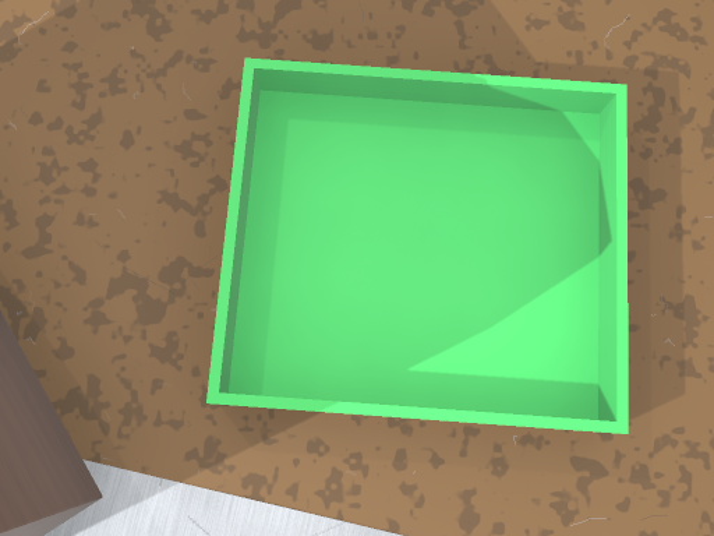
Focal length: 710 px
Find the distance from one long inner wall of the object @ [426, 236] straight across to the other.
Approximately 0.12 meters.
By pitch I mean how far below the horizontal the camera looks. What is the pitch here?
Approximately 79°.
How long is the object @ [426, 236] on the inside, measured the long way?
Approximately 0.13 meters.
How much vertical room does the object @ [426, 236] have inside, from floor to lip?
Approximately 0.02 meters.
